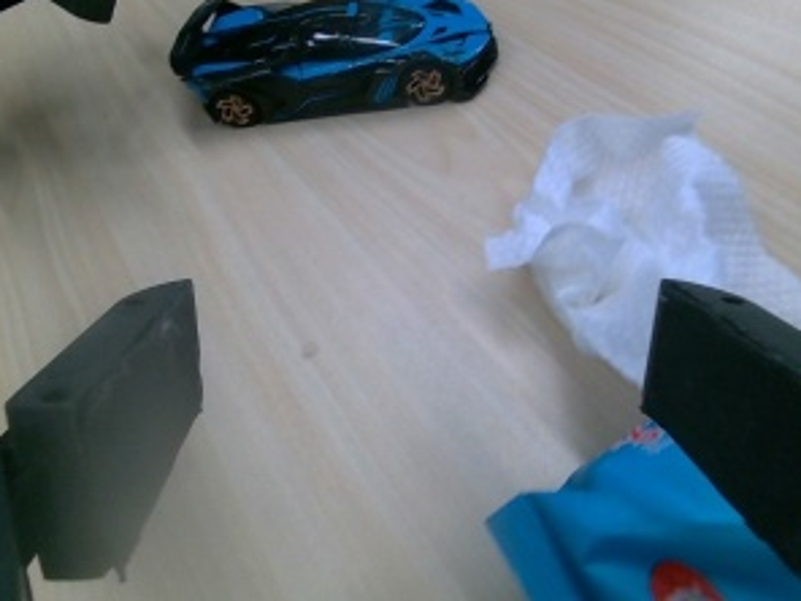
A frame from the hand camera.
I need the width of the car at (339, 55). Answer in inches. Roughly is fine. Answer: About 2 inches.
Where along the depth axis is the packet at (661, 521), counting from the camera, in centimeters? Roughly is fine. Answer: About 10 centimeters.
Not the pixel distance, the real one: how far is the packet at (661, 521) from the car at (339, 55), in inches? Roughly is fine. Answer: About 9 inches.
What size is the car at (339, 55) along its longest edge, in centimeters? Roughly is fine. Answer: About 15 centimeters.
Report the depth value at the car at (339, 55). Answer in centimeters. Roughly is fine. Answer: About 26 centimeters.
